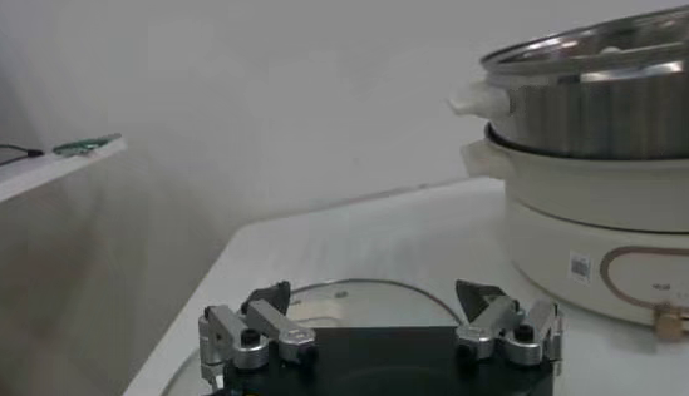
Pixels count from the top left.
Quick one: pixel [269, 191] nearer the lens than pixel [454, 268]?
no
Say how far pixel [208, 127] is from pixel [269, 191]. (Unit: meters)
0.152
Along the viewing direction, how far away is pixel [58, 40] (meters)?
0.687
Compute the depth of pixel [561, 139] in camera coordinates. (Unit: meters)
0.309
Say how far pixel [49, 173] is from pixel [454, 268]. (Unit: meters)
0.483
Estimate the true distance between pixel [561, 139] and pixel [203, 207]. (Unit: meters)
0.633
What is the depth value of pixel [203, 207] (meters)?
0.772
